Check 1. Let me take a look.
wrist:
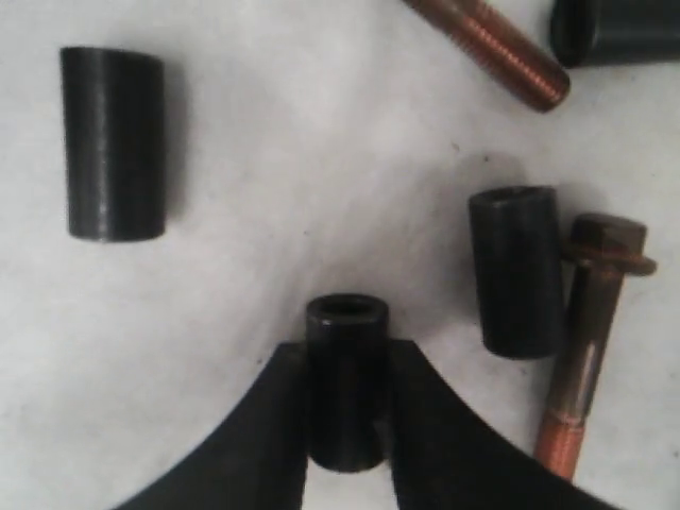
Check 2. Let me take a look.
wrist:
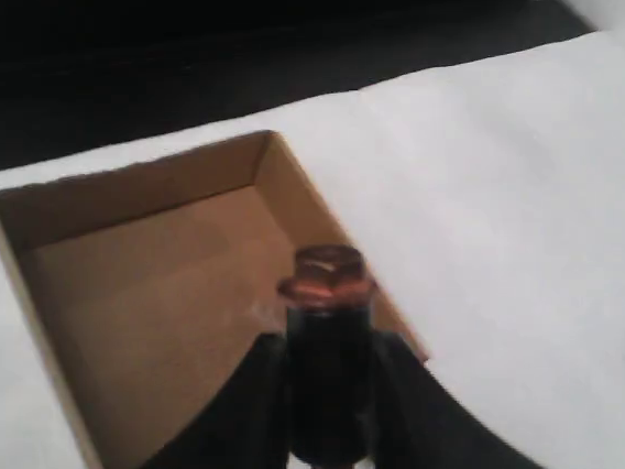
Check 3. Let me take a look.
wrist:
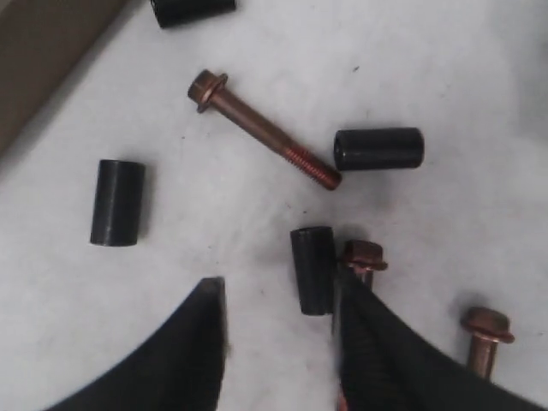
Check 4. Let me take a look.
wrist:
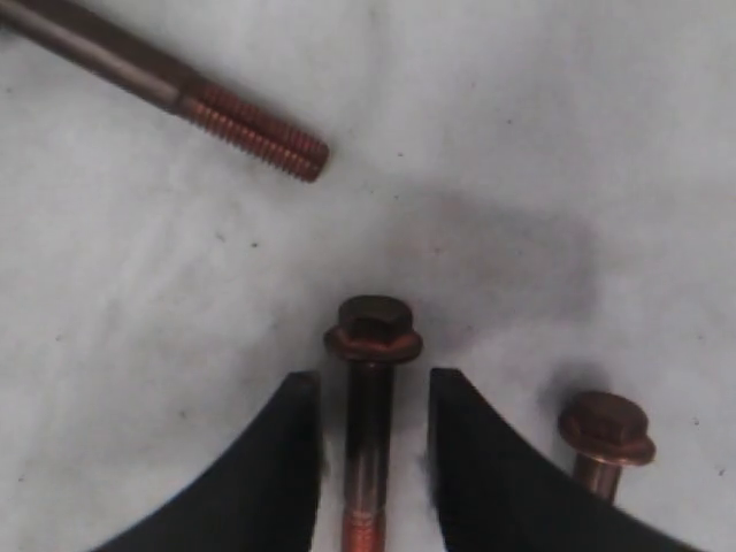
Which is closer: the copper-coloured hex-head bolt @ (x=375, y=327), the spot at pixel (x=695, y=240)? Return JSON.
{"answer": "copper-coloured hex-head bolt @ (x=375, y=327)"}
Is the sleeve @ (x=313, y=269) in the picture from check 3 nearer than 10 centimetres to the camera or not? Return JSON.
{"answer": false}
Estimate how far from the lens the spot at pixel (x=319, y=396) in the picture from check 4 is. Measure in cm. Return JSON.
{"answer_cm": 11}
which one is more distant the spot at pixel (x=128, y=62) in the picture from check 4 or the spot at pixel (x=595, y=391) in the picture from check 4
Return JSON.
{"answer": "spot at pixel (x=595, y=391) in the picture from check 4"}
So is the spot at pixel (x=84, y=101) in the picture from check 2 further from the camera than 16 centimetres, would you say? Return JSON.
{"answer": true}
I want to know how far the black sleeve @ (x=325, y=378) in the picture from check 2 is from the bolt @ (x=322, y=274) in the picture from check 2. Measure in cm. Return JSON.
{"answer_cm": 2}
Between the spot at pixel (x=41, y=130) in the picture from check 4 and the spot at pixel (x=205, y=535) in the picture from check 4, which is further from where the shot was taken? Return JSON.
{"answer": "spot at pixel (x=41, y=130) in the picture from check 4"}
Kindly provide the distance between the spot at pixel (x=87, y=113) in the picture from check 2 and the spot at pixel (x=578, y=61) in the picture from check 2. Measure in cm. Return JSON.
{"answer_cm": 47}
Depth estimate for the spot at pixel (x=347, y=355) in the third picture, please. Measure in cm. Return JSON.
{"answer_cm": 10}
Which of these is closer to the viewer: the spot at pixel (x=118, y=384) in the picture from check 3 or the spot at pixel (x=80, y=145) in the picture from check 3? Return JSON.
{"answer": "spot at pixel (x=118, y=384) in the picture from check 3"}
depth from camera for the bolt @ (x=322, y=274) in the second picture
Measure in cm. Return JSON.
{"answer_cm": 10}
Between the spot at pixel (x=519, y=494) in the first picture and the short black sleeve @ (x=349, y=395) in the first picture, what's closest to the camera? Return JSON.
{"answer": "spot at pixel (x=519, y=494) in the first picture"}
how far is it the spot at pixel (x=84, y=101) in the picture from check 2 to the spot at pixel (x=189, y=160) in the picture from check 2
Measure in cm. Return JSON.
{"answer_cm": 10}
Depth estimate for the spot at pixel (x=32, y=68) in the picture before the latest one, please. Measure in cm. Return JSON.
{"answer_cm": 16}
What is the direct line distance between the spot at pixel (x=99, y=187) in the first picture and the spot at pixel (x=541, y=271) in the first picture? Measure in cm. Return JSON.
{"answer_cm": 9}
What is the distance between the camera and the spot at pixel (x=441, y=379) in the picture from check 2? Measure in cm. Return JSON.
{"answer_cm": 31}
